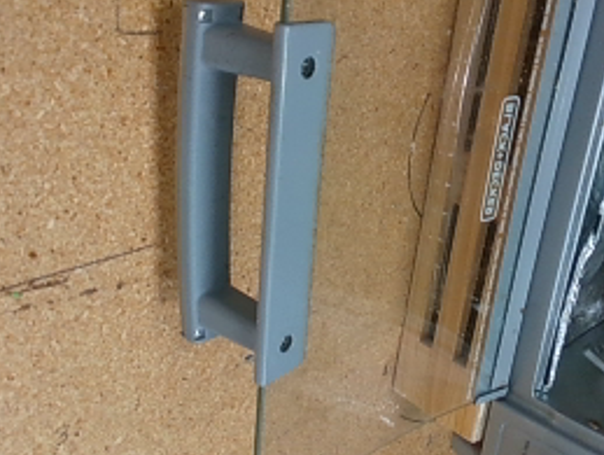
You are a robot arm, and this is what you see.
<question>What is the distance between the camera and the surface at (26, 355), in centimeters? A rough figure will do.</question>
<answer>27 cm</answer>
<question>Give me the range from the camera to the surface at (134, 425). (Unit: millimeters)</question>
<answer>319 mm</answer>
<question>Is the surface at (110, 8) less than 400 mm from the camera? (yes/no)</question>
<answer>yes</answer>
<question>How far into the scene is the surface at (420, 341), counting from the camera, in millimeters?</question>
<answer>423 mm</answer>
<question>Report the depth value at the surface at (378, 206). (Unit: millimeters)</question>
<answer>380 mm</answer>
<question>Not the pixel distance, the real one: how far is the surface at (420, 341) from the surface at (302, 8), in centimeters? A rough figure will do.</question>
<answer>22 cm</answer>
